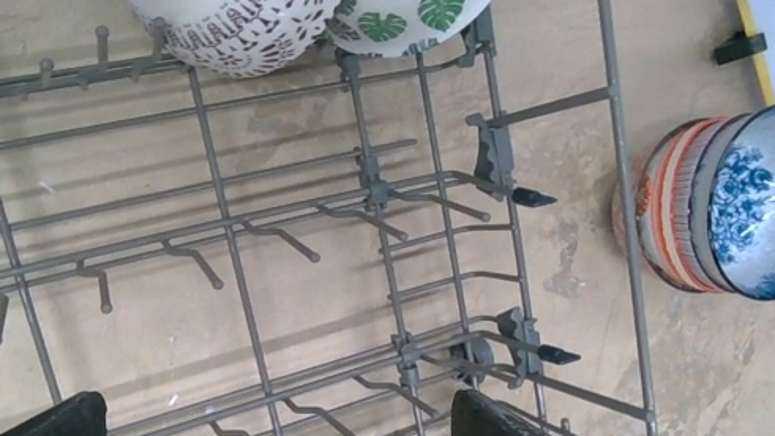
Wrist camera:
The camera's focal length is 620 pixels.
1. I want a half-size crop that excludes the blue bowl at column 755, row 201. Which half do I discard, left or right?
A) left
B) right
B)
2. To push the blue bowl at column 755, row 201 off the farther of the photo's left and right edges, which side of it do I poke, left or right?
A) right
B) left
A)
